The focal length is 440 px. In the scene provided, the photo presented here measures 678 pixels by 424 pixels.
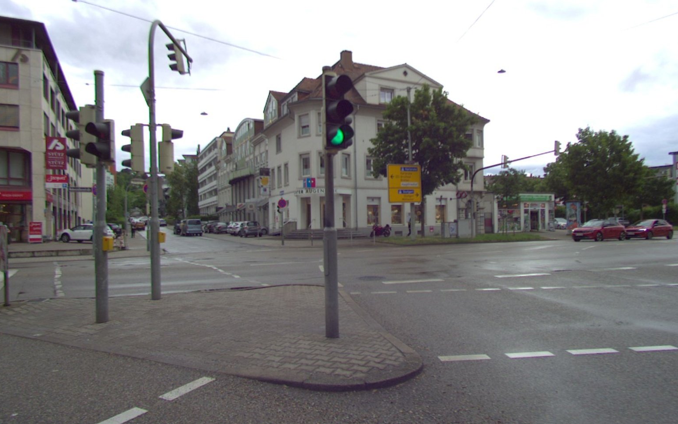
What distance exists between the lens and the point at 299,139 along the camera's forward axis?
3698 centimetres

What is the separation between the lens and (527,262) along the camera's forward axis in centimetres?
1449

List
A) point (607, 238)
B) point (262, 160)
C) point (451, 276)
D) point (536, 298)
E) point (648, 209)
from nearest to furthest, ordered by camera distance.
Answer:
point (536, 298) < point (451, 276) < point (607, 238) < point (262, 160) < point (648, 209)

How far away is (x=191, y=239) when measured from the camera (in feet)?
171

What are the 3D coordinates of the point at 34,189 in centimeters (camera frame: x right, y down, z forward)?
(-2257, -160, 3302)

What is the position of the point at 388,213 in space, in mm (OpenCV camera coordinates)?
(4442, 126, 38940)

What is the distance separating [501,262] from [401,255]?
5562mm

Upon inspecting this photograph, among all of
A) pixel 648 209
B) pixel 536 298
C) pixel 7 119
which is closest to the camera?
pixel 536 298

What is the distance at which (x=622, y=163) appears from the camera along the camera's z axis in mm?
40722

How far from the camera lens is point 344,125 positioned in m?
4.89

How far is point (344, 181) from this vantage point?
3646 centimetres

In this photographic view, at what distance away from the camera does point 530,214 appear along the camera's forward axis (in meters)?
49.5

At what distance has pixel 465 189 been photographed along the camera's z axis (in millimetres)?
42990

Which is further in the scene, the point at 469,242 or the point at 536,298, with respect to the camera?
the point at 469,242

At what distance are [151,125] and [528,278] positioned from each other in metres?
8.89

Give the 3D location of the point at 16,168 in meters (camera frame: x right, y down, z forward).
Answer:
(-25.05, -3.23, 34.56)

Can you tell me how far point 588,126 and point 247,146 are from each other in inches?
1639

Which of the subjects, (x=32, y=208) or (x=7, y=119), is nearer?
(x=7, y=119)

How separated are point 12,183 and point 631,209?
72.2m

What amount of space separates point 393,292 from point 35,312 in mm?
6326

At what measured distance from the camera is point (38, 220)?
3302cm

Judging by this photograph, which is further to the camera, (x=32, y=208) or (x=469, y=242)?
(x=32, y=208)

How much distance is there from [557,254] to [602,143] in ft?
96.5
